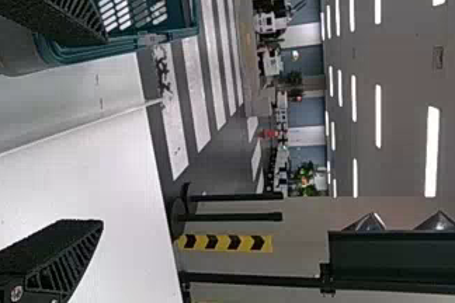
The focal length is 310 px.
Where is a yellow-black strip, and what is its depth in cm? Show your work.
Location: (235, 243)
Edge pixels: (177, 243), (271, 243)
Size in the image = 271 - 177 = 94 px
Physical size ≈ 78.3 cm
Distance from the camera = focal length × physical size / size in the image = 310 × 78.3 / 94 = 258.2 cm
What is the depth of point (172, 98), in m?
2.674
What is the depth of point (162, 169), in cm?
240.0
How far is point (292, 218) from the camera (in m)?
2.695
